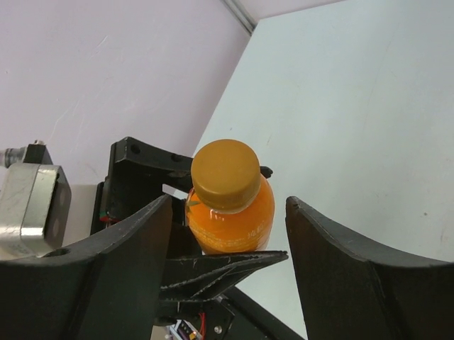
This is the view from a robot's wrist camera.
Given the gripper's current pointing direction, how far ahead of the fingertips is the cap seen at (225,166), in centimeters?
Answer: 1.9 cm in the pointing direction.
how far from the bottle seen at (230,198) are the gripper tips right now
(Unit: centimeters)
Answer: 0.3 cm from the fingertips.
